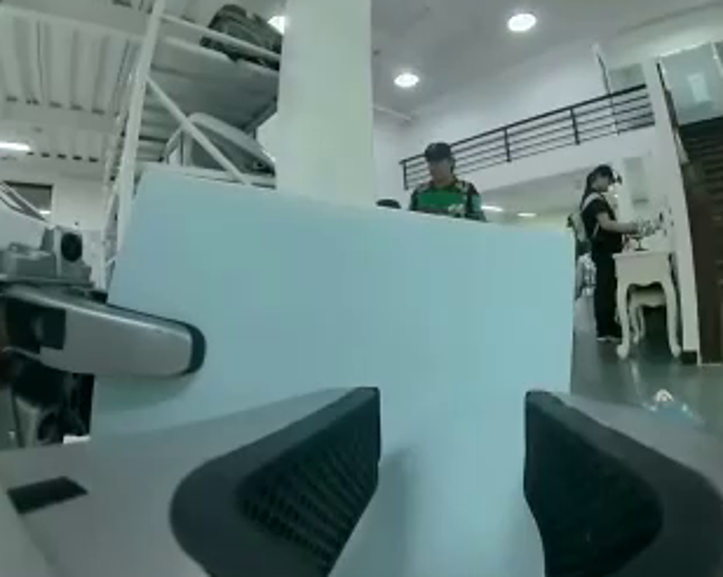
Of the surface at (644, 116) and the surface at (174, 388), the one farther from the camera is the surface at (644, 116).
Of the surface at (623, 350) and the surface at (357, 146), the one farther from the camera is the surface at (623, 350).
Of the surface at (393, 186) and the surface at (679, 57), the one farther from the camera is the surface at (393, 186).
distance from the surface at (623, 350) to the surface at (679, 57) is roughly 6.05m
By my estimate, the surface at (144, 343) is 0.16m from the camera.
Measured in 3D, the distance from the surface at (393, 186) to the surface at (174, 388) is 8.55m.
